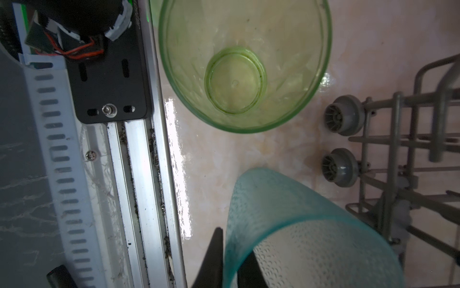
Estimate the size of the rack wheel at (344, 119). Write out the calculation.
Actual size ≈ 3.5 cm
Edge pixels: (344, 95), (344, 135)
Size in pixels = 135 - 95 = 40 px
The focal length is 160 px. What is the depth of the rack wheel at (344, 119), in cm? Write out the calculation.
Distance = focal length * actual size / size in pixels = 160 * 3.5 / 40 = 14.0 cm
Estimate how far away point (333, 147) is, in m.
0.177
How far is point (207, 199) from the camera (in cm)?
18.1
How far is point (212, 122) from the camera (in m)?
0.081
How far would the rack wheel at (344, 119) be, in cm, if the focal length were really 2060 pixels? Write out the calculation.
Distance = focal length * actual size / size in pixels = 2060 * 3.5 / 40 = 180.2 cm
